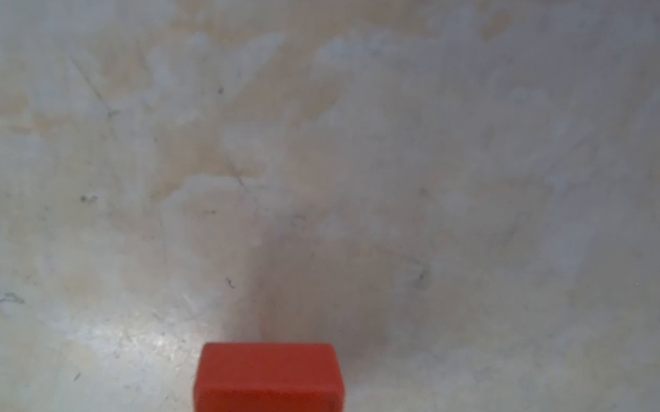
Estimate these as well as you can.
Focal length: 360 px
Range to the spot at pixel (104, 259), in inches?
3.4 in
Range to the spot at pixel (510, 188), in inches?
3.8 in
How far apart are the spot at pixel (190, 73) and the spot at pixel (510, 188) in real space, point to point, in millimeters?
80 mm
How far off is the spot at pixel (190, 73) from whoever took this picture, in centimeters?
7.8 cm
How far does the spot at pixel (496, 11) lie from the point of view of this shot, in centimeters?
8.6 cm
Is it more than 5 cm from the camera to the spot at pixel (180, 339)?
Yes
